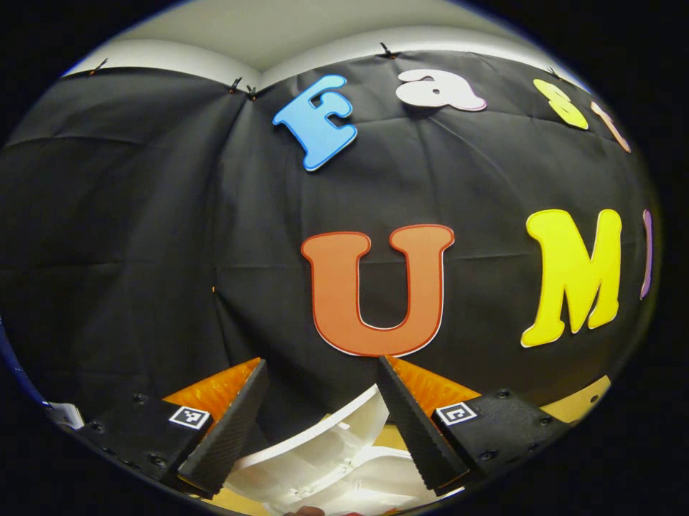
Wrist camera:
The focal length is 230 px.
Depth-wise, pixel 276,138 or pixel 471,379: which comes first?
pixel 471,379

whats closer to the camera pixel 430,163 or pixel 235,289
pixel 430,163

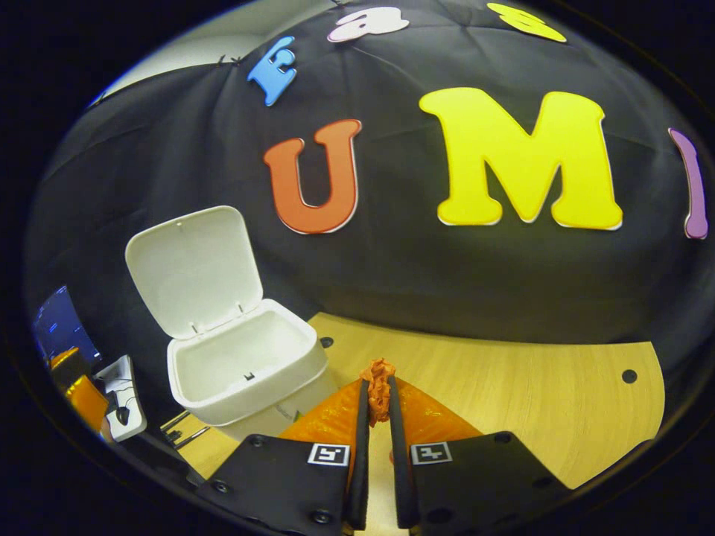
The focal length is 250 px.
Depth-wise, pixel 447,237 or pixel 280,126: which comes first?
pixel 447,237

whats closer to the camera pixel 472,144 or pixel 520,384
pixel 472,144

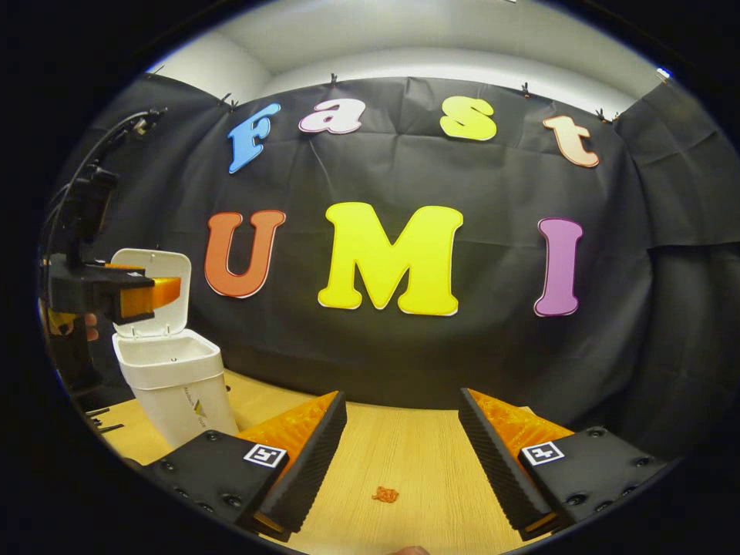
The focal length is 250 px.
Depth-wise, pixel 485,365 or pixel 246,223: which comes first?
pixel 485,365

